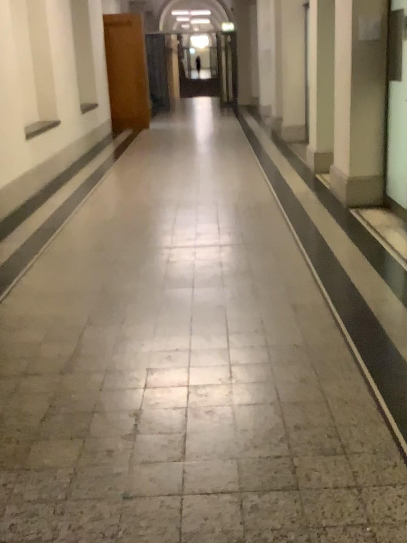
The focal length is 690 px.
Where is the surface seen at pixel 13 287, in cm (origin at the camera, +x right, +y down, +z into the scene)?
(-128, 11, 467)

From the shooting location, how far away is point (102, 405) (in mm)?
3017

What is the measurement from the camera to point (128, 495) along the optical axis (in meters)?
2.40

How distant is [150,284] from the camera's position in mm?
4563

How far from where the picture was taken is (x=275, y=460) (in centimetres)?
256

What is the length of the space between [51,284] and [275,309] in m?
1.60

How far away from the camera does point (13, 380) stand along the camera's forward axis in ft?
10.8

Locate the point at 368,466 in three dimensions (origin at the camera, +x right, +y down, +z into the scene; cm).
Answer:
(60, 71, 249)

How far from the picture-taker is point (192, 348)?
3558mm

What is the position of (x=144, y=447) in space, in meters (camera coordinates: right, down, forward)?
(-0.23, 0.68, 2.69)

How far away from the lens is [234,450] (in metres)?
2.63

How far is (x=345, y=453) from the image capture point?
257 centimetres

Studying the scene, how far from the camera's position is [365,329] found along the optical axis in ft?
12.1

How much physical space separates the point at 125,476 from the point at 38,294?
7.31 ft
